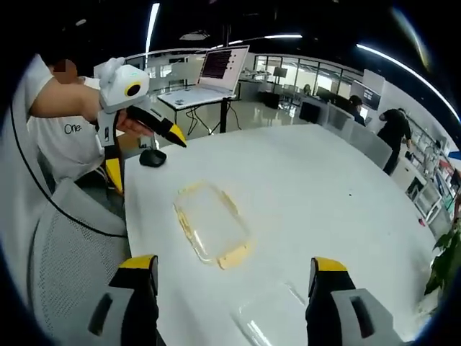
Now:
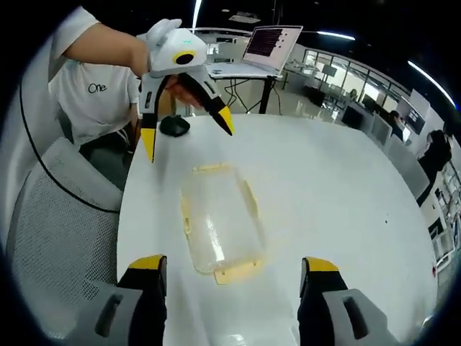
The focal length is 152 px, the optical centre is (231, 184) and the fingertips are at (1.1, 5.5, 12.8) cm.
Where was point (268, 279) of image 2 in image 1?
[260, 256]
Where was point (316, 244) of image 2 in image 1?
[295, 225]
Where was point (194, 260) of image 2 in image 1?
[199, 255]
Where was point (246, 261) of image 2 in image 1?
[238, 246]
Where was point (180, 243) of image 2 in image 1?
[185, 246]
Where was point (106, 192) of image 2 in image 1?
[111, 221]
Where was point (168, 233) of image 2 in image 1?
[173, 241]
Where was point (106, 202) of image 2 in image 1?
[115, 229]
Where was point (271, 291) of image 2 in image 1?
[264, 264]
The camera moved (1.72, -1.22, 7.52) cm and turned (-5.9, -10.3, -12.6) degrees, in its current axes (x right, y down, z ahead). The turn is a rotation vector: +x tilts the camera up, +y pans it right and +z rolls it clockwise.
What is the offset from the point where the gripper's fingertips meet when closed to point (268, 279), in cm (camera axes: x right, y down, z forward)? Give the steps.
In image 1: (260, 256)
Lens distortion: too large to triangulate
Depth ≈ 17.0 cm
Right of the camera ≈ 5.0 cm
Down from the camera ≈ 12.6 cm
Offset = (right, down, depth) − fingertips = (5.0, 12.6, 17.0) − (1.1, 5.5, 12.8) = (3.9, 7.1, 4.2) cm
Between the fingers? no
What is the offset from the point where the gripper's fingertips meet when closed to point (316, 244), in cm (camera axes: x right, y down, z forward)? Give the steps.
In image 1: (295, 225)
Lens distortion: too large to triangulate
Depth ≈ 20.7 cm
Right of the camera ≈ 14.0 cm
Down from the camera ≈ 9.7 cm
Offset = (right, down, depth) − fingertips = (14.0, 9.7, 20.7) − (1.1, 5.5, 12.8) = (12.9, 4.2, 7.9) cm
Between the fingers? no
